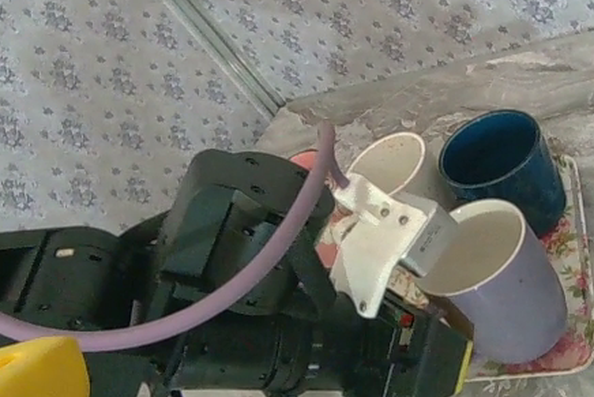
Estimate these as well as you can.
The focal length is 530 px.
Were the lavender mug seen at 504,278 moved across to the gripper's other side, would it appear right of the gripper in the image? no
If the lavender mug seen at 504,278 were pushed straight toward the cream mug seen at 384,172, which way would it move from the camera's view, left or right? left
